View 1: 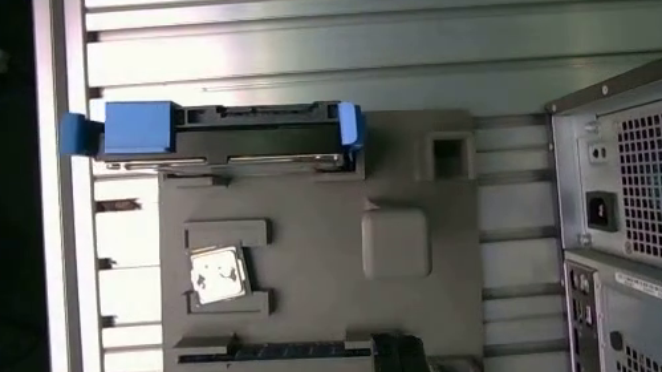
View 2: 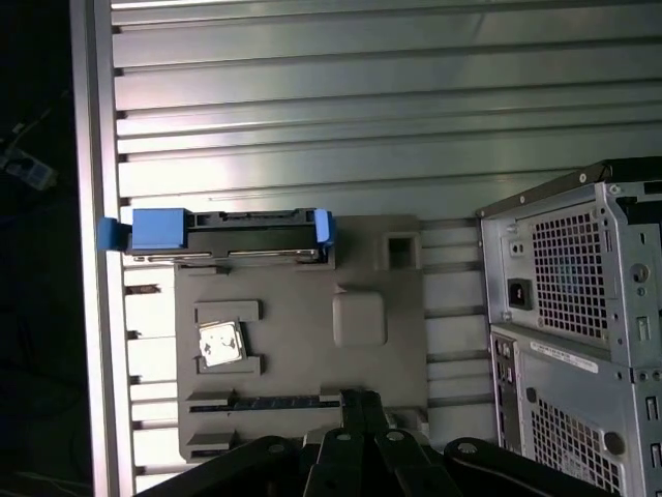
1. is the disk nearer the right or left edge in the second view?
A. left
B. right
A.
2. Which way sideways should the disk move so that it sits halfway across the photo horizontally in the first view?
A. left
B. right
B.
